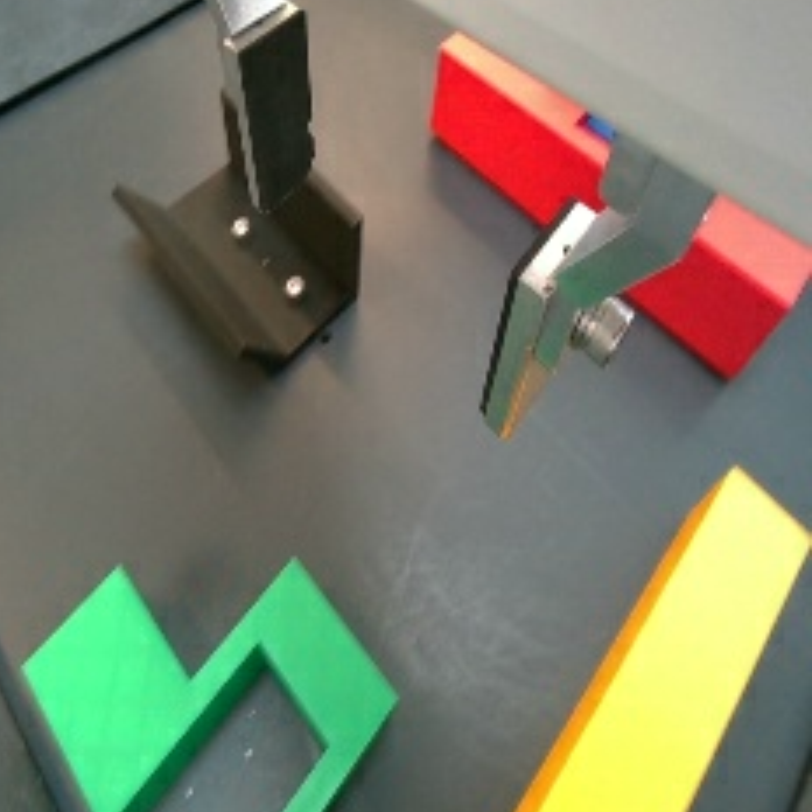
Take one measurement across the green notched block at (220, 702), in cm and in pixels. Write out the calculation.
Actual size ≈ 13.4 cm
Edges: (45, 710), (394, 695)
Apparent size = √((394 - 45)² + (710 - 695)²) = 349 px
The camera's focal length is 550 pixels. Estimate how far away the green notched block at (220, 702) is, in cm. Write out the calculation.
Depth = focal length · actual size / apparent size = 550 · 13.4 / 349 = 21.1 cm
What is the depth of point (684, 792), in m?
0.196
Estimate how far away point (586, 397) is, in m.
0.310
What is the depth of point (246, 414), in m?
0.298
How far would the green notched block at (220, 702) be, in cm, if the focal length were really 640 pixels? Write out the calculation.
Depth = focal length · actual size / apparent size = 640 · 13.4 / 349 = 24.6 cm
